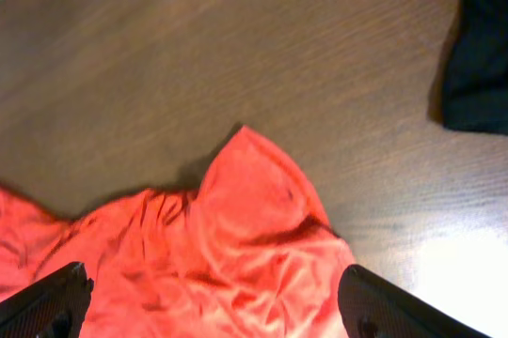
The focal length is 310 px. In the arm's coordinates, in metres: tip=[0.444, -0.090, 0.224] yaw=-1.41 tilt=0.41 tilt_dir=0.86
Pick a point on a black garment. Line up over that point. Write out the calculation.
Black garment: pixel (481, 76)
Going straight down, the gripper lands at: (274, 177)
Error right in the picture ~ 0.168 m
Error up in the picture ~ 0.094 m
Picture right, in the arm's axes = (cos(yaw), sin(yaw)) = (cos(-1.41), sin(-1.41)) = (0.160, -0.987)
Picture up, in the arm's axes = (-sin(yaw), cos(yaw)) = (0.987, 0.160)
Move = error right * picture right + error up * picture up = 0.168 * (0.160, -0.987) + 0.094 * (0.987, 0.160) = (0.120, -0.151) m
New position = tip + move = (0.444, -0.090) + (0.120, -0.151) = (0.564, -0.241) m
Distance to move = sqrt(0.120**2 + (-0.151)**2) = 0.193 m
Lined up before moving (within 0.02 m)? 0.193 >= 0.02, so no
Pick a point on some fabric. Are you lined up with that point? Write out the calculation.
Fabric: pixel (214, 261)
Going straight down, the gripper lands at: (274, 177)
Error right in the picture ~ -0.056 m
Error up in the picture ~ -0.087 m
Picture right, in the arm's axes = (cos(yaw), sin(yaw)) = (cos(-1.41), sin(-1.41)) = (0.160, -0.987)
Picture up, in the arm's axes = (-sin(yaw), cos(yaw)) = (0.987, 0.160)
Move = error right * picture right + error up * picture up = -0.056 * (0.160, -0.987) + (-0.087) * (0.987, 0.160) = (-0.095, 0.041) m
New position = tip + move = (0.444, -0.090) + (-0.095, 0.041) = (0.349, -0.049) m
Distance to move = sqrt((-0.095)**2 + 0.041**2) = 0.103 m
Lined up (within 0.02 m)? 0.103 >= 0.02, so no
